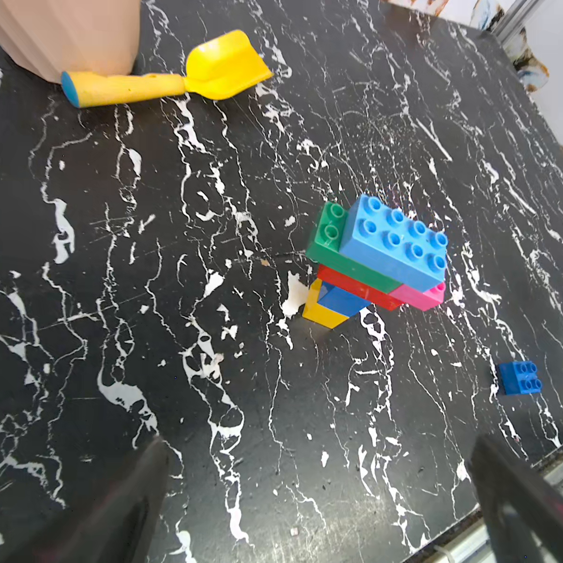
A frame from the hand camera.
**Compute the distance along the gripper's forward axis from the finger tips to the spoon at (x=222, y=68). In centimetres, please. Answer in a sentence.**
It's 34.7 centimetres.

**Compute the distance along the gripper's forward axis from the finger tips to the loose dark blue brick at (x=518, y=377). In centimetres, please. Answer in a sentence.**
It's 19.4 centimetres.

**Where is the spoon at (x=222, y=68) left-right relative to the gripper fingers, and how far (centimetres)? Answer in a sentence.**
It's 11.1 centimetres left.

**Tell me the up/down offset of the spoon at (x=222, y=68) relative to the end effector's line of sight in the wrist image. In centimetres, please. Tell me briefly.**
Looks like 12.1 centimetres up.

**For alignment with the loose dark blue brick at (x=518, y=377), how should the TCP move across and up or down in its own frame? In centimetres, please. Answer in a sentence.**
You'd move 21.1 centimetres right and 15.8 centimetres down.

